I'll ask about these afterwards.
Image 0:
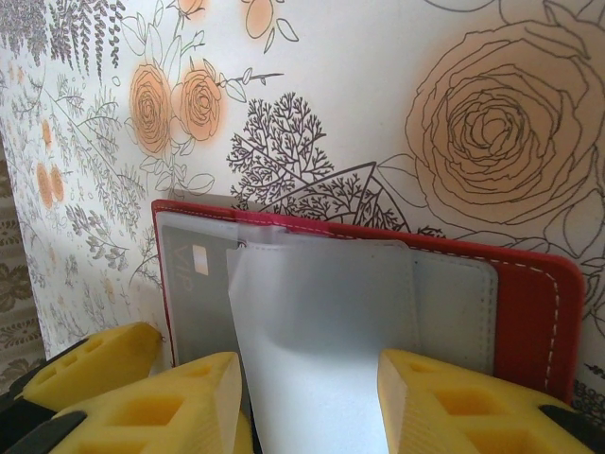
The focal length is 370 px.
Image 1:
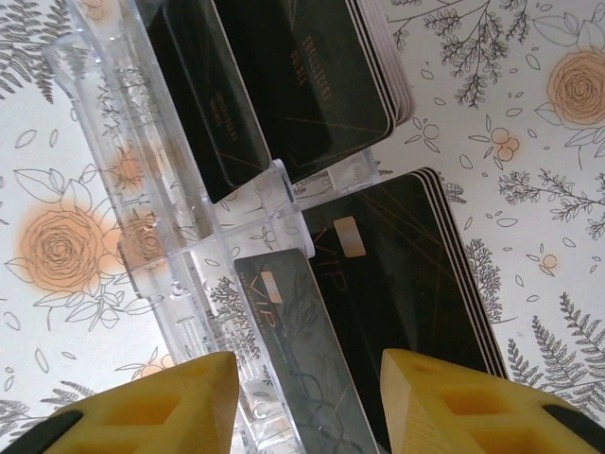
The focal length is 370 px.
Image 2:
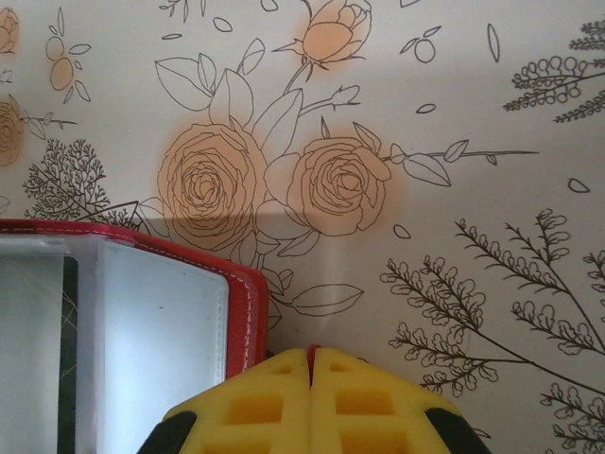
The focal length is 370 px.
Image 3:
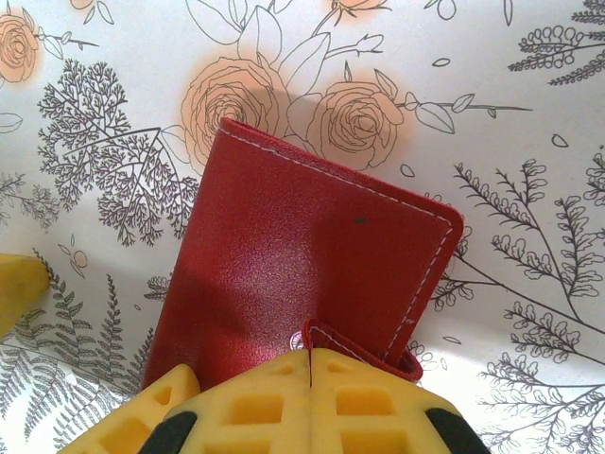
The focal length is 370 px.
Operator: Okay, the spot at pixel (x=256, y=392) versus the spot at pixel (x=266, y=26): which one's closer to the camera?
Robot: The spot at pixel (x=256, y=392) is nearer.
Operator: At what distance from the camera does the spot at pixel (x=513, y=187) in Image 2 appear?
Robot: Its depth is about 3.2 inches.
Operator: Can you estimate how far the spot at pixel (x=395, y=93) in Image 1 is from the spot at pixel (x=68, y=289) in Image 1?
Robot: That's roughly 7.3 inches.
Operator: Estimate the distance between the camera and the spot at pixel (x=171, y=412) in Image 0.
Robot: 2.8 inches.
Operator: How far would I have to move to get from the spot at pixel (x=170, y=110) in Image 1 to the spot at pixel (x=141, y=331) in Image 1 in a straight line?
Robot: My estimate is 4.4 inches.
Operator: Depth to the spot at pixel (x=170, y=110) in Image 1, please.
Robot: About 7.2 inches.
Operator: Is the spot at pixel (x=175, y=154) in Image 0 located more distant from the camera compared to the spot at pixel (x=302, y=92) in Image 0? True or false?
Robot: true
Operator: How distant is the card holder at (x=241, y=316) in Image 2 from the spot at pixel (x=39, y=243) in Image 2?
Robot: I'd say 2.8 inches.
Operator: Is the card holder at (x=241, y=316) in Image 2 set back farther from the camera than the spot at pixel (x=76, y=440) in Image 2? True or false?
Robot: false
